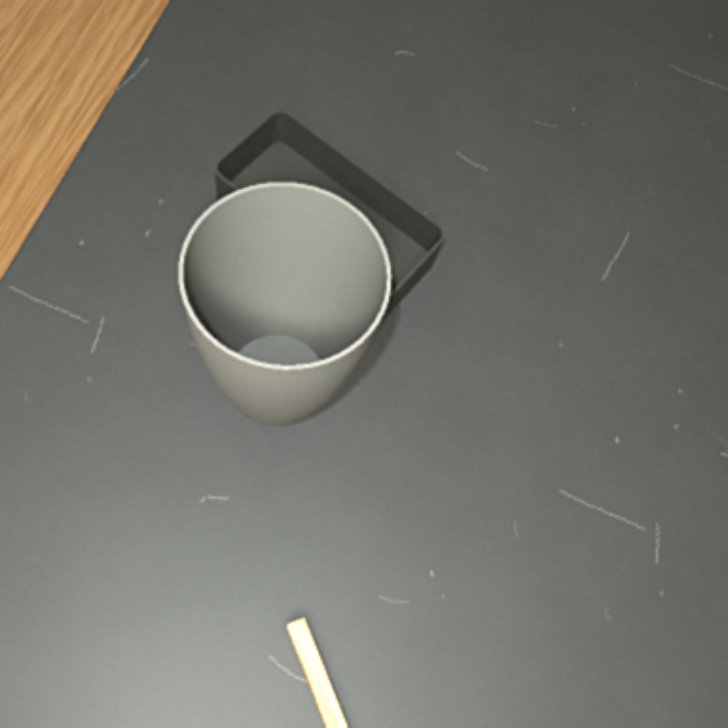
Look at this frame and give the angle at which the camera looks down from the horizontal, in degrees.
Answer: 66
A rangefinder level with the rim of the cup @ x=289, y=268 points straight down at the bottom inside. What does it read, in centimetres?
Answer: 13.3
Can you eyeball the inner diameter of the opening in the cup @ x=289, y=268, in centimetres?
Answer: 9.3
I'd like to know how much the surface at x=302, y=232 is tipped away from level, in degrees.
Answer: 85
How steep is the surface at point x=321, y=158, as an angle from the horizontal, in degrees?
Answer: 88
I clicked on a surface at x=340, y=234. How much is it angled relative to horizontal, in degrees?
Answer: 87
